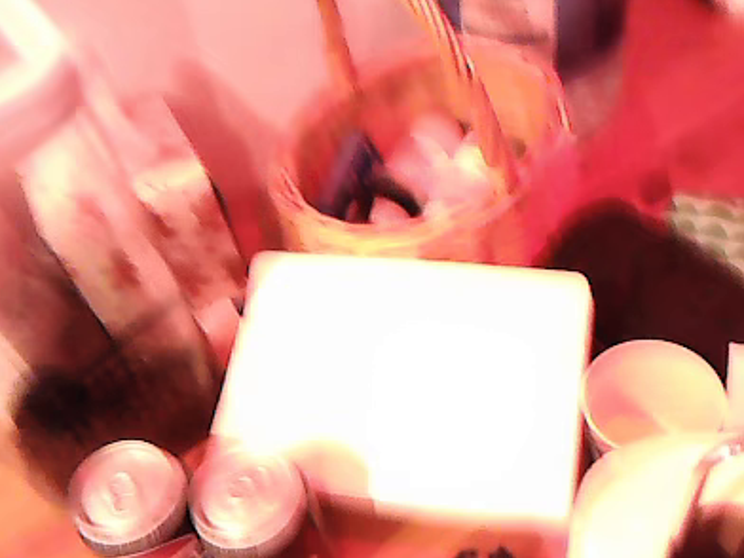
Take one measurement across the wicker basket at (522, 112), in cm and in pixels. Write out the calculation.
True size ≈ 17.4 cm
Opposite edges: (332, 88), (570, 129)
Size in the image = √((570 - 332)² + (129 - 88)²) = 242 px
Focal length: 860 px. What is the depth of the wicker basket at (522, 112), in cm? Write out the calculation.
Distance from the camera = focal length × true size / size in the image = 860 × 17.4 / 242 = 61.8 cm
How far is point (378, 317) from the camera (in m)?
0.54
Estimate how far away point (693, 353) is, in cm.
51.1
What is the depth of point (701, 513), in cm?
30.8
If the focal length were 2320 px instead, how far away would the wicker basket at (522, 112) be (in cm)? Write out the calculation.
Distance from the camera = focal length × true size / size in the image = 2320 × 17.4 / 242 = 166.8 cm
